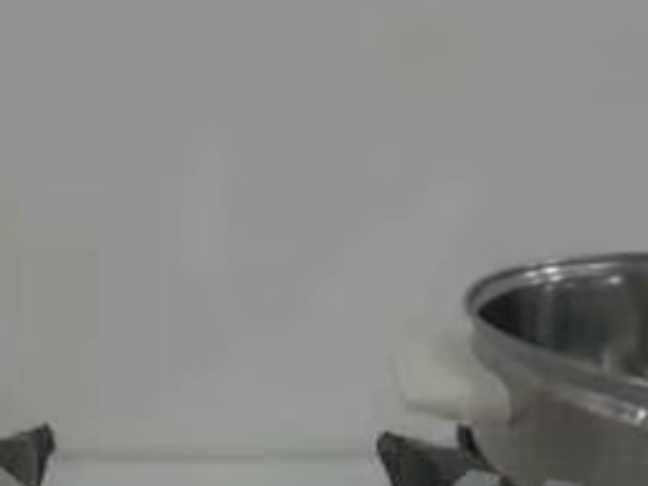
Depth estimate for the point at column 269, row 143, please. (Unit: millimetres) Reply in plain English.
Roughly 716 mm.
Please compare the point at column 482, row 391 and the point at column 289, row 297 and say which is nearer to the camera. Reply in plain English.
That's the point at column 482, row 391.
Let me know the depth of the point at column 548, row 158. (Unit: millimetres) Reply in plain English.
736 mm, roughly.
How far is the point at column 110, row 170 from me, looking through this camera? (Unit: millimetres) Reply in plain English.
Depth: 709 mm.
